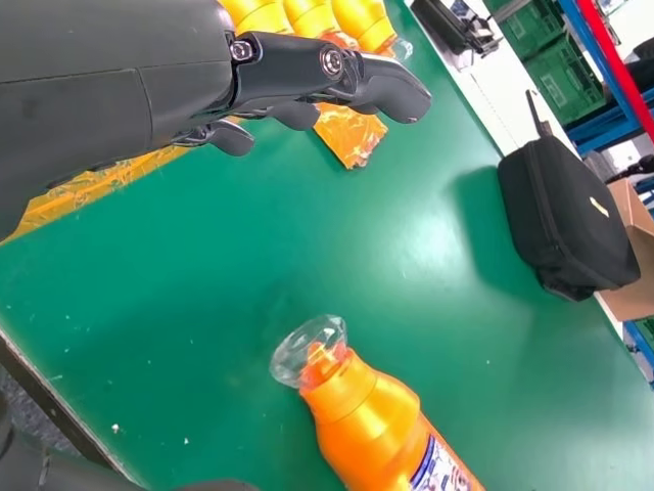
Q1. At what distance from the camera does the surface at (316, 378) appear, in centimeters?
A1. 32.2

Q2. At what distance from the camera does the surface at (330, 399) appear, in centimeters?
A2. 31.8

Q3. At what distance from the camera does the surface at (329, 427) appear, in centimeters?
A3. 32.0

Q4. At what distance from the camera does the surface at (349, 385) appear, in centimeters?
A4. 32.1

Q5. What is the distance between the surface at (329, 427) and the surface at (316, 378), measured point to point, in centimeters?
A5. 3.6

